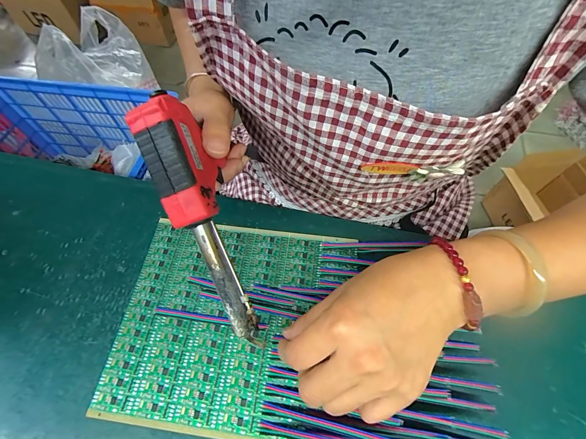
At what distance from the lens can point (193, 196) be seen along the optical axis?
18.4 cm

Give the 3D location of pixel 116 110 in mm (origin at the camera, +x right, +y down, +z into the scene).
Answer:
(-562, -348, 920)

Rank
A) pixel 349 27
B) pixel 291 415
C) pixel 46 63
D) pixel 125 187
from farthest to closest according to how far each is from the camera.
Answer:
pixel 46 63, pixel 125 187, pixel 291 415, pixel 349 27

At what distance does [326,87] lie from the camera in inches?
7.31

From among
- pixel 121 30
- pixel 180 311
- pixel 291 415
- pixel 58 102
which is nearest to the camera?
pixel 291 415

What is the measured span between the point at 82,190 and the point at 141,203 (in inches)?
2.90

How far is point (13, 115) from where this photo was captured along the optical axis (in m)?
1.003

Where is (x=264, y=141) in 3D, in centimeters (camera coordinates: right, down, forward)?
(-3.2, -8.9, 32.8)

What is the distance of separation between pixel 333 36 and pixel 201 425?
28.1 centimetres

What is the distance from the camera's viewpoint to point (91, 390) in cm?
22.2

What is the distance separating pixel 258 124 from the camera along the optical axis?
12.46 inches

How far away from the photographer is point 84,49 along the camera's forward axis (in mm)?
1078

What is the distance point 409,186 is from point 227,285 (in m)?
0.197

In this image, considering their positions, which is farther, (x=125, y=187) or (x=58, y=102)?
(x=58, y=102)

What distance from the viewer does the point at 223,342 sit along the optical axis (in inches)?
9.27

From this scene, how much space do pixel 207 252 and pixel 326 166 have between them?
126 mm

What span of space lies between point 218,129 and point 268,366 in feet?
0.623

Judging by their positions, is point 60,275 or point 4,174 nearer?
point 60,275

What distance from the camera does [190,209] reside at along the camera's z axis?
0.606 feet

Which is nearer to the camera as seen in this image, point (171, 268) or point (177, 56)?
point (171, 268)

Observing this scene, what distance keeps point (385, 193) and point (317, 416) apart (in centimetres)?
20.5

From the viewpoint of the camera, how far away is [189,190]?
7.20 inches

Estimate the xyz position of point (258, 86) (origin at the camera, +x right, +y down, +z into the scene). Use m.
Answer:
(-0.026, -0.098, 0.213)
